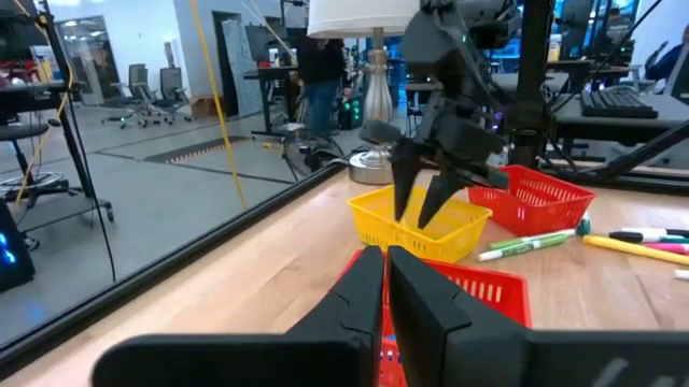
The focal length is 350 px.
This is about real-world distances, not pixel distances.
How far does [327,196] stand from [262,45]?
426.3cm

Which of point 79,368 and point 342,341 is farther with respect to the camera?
point 79,368

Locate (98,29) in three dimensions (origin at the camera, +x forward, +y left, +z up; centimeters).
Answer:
(483.5, 348.8, 235.4)

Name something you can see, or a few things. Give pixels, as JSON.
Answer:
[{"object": "yellow basket", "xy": [418, 224]}]

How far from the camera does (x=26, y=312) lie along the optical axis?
152.7 centimetres

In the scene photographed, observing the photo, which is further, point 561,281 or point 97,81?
point 97,81

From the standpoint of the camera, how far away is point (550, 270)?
41.0cm

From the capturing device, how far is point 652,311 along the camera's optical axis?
341 millimetres

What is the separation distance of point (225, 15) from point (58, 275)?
4630 mm

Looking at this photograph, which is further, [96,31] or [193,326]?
[96,31]

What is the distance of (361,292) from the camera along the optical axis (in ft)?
0.239

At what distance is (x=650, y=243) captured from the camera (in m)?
0.450

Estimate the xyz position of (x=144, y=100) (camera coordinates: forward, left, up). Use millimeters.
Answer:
(5241, 3068, 1467)

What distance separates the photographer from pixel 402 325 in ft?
0.288

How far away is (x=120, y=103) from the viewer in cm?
517.8

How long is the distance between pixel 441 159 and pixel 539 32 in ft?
1.178

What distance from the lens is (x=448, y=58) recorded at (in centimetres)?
32.7

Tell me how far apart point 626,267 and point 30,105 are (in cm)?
284.2
